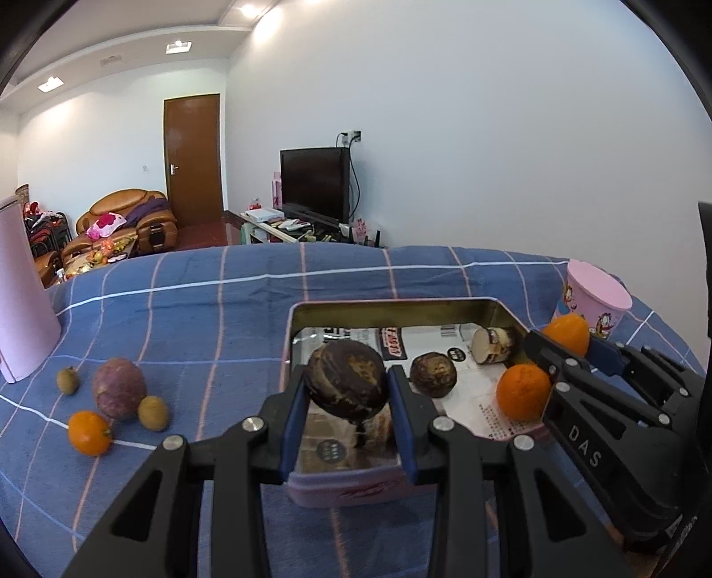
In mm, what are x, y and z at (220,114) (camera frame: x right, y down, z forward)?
(-1935, -2884, 3073)

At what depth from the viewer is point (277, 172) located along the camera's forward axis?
6.733 feet

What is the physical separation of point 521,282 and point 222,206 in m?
4.410

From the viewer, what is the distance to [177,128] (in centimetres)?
274.9

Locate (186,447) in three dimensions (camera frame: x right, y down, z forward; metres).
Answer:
(-0.046, 0.041, 0.060)

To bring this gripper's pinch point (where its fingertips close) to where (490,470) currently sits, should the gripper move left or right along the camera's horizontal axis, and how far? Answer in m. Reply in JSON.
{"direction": "right", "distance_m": 0.041}

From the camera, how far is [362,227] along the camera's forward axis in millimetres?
1456

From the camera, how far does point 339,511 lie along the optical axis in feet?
0.405

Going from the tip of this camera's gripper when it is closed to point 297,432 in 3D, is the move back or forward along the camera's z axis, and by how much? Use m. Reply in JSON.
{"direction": "back", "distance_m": 0.048}

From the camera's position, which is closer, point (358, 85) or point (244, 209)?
point (358, 85)

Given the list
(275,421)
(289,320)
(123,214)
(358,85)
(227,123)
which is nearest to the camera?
(275,421)

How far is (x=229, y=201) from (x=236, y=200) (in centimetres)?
36.9

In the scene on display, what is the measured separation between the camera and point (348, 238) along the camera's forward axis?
4.594ft

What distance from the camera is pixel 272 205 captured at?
2.475 meters

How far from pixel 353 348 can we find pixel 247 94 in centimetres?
354.6

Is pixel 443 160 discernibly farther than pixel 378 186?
No

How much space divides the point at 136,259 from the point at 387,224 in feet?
4.336

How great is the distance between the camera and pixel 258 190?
2.684 meters

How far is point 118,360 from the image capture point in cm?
15.0

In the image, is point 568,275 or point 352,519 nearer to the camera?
point 352,519

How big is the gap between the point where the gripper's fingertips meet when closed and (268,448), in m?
0.067

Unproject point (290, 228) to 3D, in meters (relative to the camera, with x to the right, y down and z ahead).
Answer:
(-0.372, -0.486, 1.682)

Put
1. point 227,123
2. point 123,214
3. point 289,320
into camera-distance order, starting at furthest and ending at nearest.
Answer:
1. point 227,123
2. point 123,214
3. point 289,320

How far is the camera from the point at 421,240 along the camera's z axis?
1296 mm

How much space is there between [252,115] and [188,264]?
3.098 meters

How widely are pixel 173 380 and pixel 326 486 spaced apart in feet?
0.560

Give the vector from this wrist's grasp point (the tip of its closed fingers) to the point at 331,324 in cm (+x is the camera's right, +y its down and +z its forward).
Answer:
(-1.5, -1.7, 11.6)
